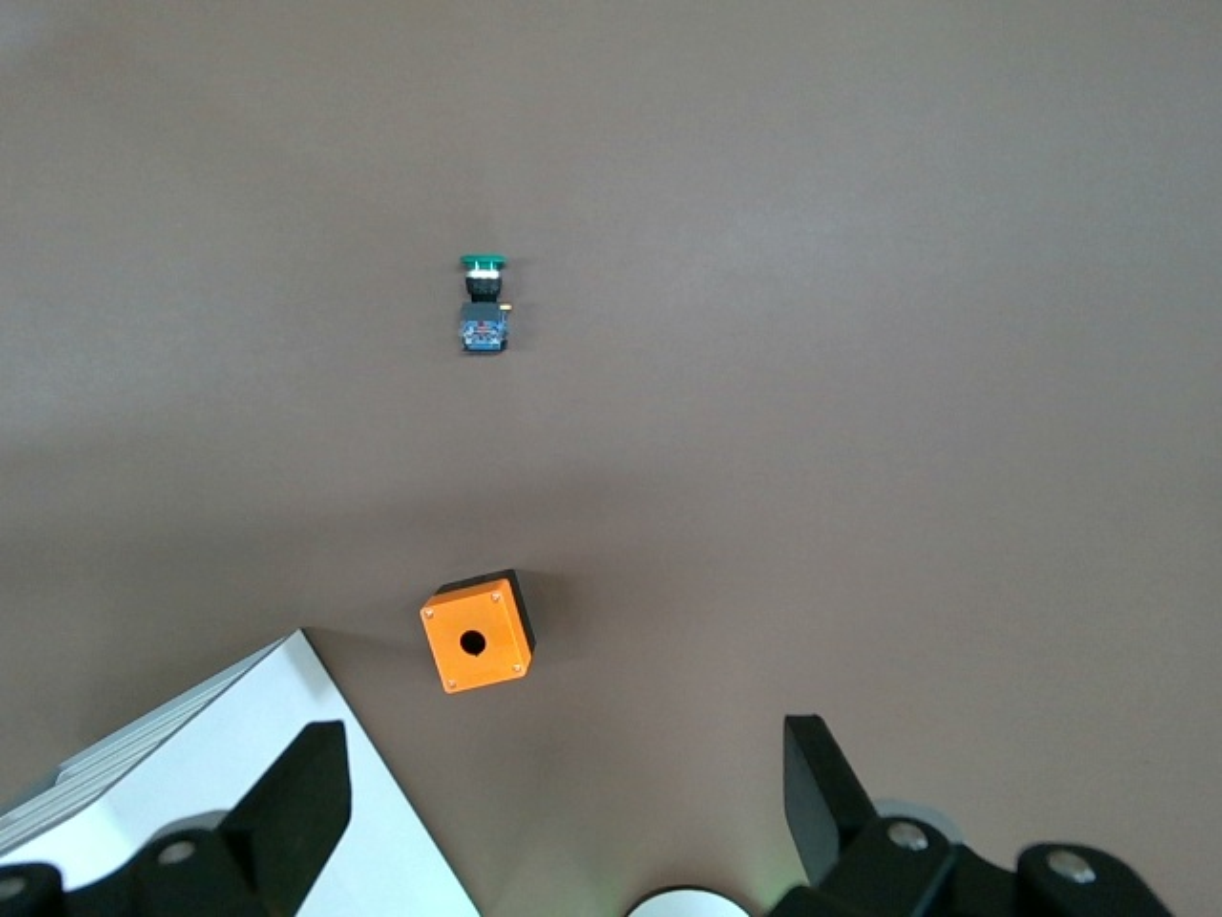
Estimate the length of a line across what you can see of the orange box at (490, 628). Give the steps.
Physical size: about 8.4 cm
Endpoints: (430, 644), (528, 619)
Size in pixels = sqrt((528 - 430)^2 + (644 - 619)^2) = 101 px
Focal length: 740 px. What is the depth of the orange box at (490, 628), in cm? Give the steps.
Depth = focal length * physical size / size in pixels = 740 * 8.4 / 101 = 61.5 cm
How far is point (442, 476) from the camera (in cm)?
65.9
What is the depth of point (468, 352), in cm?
64.1
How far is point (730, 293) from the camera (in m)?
0.621
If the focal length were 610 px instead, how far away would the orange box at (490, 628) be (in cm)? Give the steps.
Depth = focal length * physical size / size in pixels = 610 * 8.4 / 101 = 50.7 cm
